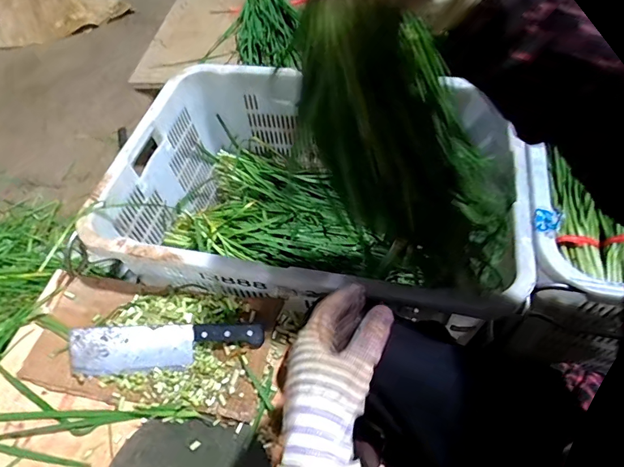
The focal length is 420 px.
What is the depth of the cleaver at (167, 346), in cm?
60.7
